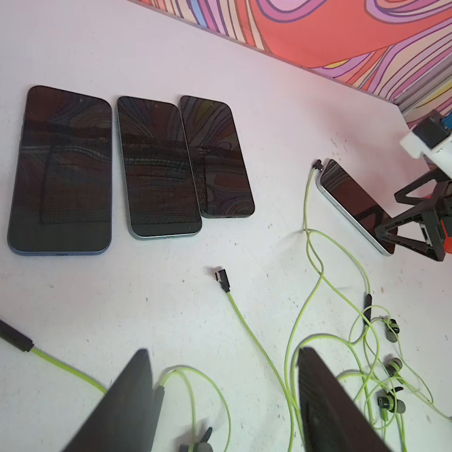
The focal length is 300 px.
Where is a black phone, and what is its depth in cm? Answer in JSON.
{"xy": [157, 171], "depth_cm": 30.3}
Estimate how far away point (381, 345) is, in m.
0.358
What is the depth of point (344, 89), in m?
0.621
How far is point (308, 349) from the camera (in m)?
0.093
